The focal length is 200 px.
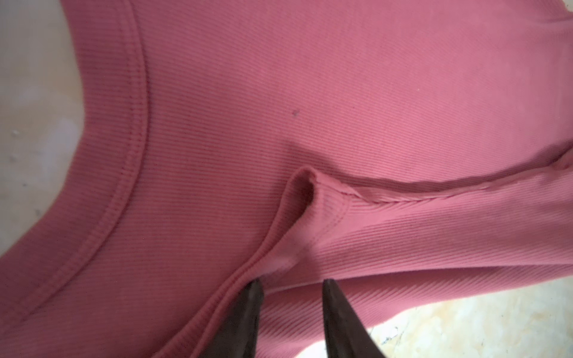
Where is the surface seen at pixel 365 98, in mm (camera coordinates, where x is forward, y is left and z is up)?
(111, -41, 40)

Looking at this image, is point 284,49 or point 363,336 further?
point 284,49

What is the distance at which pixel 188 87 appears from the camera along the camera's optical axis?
9.1 cm

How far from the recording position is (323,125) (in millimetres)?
106

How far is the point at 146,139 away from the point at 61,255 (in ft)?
0.18

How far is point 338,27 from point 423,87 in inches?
2.46

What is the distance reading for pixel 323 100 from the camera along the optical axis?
105 mm

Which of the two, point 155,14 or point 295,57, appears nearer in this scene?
point 155,14

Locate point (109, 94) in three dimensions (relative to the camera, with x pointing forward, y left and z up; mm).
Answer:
(82, 74, 32)

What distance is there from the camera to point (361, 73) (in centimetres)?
11.0

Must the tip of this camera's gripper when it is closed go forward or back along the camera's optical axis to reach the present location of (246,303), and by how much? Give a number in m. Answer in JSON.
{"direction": "back", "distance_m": 0.018}

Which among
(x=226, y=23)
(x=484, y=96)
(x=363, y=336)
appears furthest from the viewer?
(x=484, y=96)

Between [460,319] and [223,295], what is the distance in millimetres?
196

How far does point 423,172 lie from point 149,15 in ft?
0.52

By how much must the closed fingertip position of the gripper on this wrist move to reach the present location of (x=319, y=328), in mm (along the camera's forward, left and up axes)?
(21, -18, -30)

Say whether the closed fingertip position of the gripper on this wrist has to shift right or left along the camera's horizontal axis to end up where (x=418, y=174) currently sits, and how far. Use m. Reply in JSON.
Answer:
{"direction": "right", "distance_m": 0.080}

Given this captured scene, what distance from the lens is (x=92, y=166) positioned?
0.08m

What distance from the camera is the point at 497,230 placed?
6.37 inches

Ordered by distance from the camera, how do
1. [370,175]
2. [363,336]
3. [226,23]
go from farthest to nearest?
[370,175] → [226,23] → [363,336]

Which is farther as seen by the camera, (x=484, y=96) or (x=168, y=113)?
(x=484, y=96)

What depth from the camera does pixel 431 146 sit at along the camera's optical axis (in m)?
0.12

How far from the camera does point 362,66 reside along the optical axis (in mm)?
110

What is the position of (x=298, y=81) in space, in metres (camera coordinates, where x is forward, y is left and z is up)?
(0.102, -0.004, 0.045)

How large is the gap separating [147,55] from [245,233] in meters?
0.09

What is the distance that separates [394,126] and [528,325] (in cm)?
27.6

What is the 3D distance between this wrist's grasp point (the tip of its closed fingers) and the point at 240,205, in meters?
0.05

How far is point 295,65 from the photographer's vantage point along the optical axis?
0.10 metres
